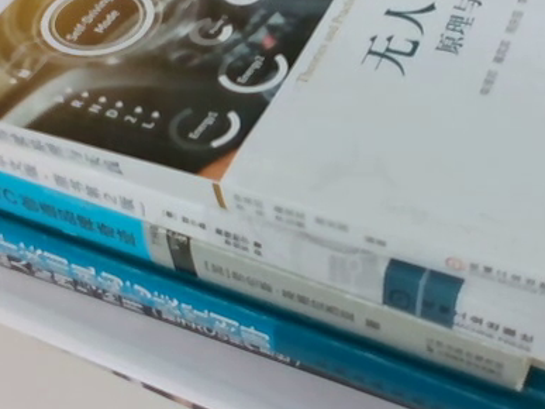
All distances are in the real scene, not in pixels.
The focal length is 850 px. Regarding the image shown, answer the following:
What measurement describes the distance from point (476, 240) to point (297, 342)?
0.235 ft

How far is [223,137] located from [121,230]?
48 millimetres

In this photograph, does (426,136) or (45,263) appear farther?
(45,263)

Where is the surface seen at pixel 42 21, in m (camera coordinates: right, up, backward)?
(-0.077, 0.062, -0.295)

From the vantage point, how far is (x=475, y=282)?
0.219m

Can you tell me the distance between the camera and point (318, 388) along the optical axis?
272 millimetres

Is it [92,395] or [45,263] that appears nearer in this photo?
[45,263]

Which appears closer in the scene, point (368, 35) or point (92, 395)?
point (368, 35)

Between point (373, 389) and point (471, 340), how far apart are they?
0.142 feet

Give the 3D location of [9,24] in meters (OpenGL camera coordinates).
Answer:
(-0.089, 0.061, -0.296)

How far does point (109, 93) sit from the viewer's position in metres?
0.269

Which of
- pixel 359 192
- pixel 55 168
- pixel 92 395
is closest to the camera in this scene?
pixel 359 192

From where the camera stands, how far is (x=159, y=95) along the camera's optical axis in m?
0.266

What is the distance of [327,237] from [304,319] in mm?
40

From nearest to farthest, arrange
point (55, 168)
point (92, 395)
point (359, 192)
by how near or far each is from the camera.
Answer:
point (359, 192) < point (55, 168) < point (92, 395)

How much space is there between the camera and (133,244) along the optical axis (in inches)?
10.82

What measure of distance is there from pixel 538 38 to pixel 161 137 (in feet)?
0.392

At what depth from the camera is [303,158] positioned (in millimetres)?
243

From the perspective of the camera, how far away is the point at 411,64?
261 mm

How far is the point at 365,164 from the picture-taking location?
0.239 m

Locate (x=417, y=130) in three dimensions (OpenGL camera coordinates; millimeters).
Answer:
(42, 21, -244)

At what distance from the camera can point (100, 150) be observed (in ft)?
0.837

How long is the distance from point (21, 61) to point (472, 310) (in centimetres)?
16.5
